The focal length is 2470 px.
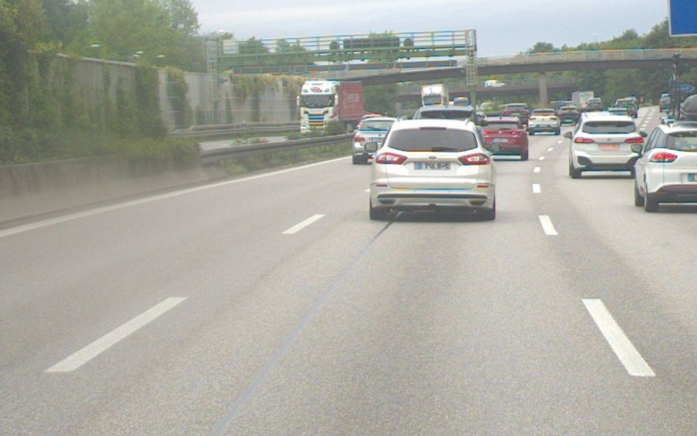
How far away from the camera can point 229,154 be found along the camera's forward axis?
57436 millimetres

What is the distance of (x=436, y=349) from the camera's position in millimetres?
16066

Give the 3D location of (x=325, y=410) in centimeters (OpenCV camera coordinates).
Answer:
(-12, 98, 1276)

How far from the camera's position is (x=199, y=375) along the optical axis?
14.4 meters

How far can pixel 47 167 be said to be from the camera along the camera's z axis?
122 ft

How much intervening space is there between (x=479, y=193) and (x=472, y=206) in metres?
0.19

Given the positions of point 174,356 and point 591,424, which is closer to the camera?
point 591,424

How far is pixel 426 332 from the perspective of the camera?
56.7 ft

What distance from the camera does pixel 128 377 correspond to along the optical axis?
567 inches

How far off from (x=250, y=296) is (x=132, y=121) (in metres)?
30.1

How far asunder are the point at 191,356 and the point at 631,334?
338cm

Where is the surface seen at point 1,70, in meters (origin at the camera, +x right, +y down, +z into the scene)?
(-5.41, -2.29, 38.74)

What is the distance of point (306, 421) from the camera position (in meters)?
12.4

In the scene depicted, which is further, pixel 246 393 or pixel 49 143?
pixel 49 143

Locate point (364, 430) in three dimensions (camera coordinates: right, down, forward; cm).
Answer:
(8, 102, 1202)

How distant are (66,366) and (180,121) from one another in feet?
126

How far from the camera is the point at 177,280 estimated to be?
2277cm

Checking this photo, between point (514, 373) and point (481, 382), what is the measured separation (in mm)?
563

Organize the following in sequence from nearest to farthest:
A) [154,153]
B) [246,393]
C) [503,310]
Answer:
1. [246,393]
2. [503,310]
3. [154,153]

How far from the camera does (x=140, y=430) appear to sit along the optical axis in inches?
468

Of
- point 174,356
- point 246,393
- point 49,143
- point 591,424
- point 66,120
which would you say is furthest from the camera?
point 66,120

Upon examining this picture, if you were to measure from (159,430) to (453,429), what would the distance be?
1421 millimetres

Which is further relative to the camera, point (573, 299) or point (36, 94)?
point (36, 94)
